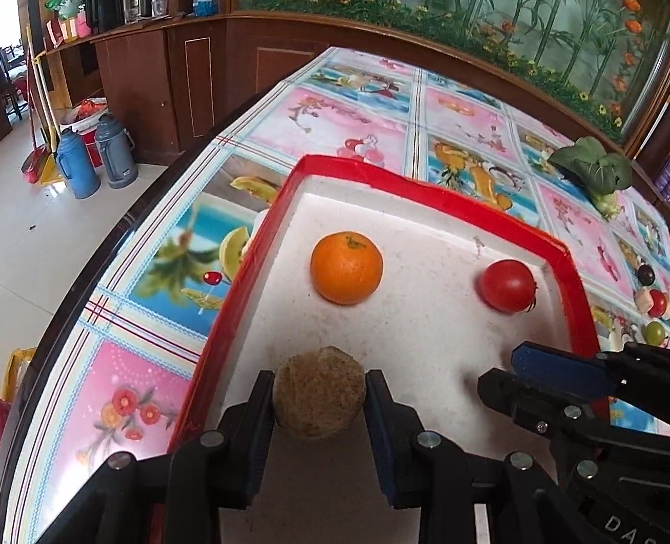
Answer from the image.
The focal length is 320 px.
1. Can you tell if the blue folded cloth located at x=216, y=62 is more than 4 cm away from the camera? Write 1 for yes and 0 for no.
I can't see the blue folded cloth here.
2. what depth is the red tray located at x=240, y=299 at
Approx. 12.7 cm
